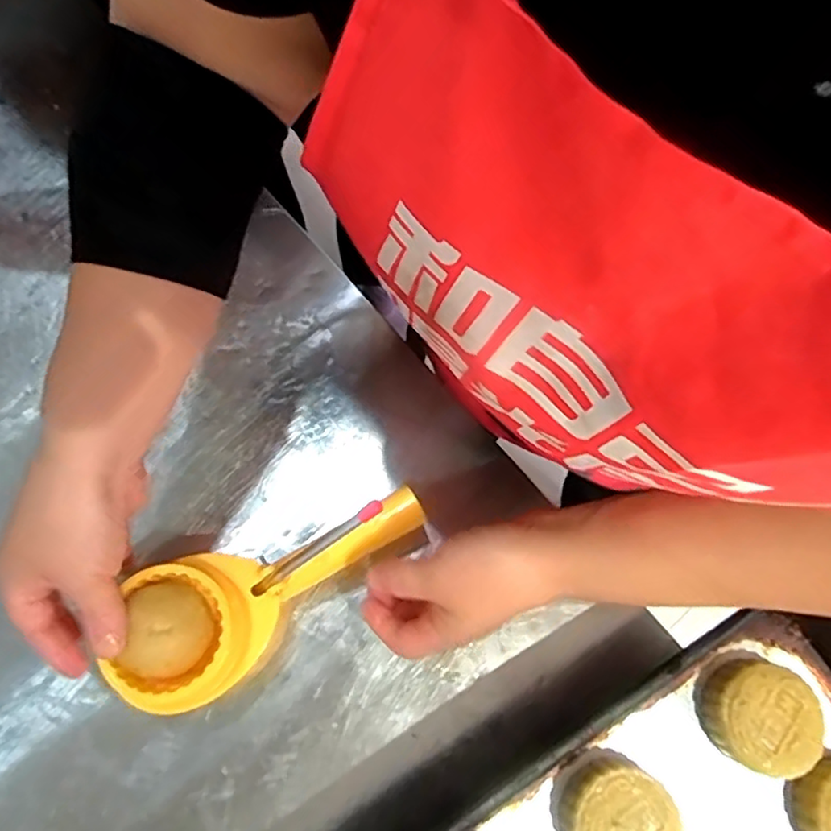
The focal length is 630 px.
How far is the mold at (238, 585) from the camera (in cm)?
39.3
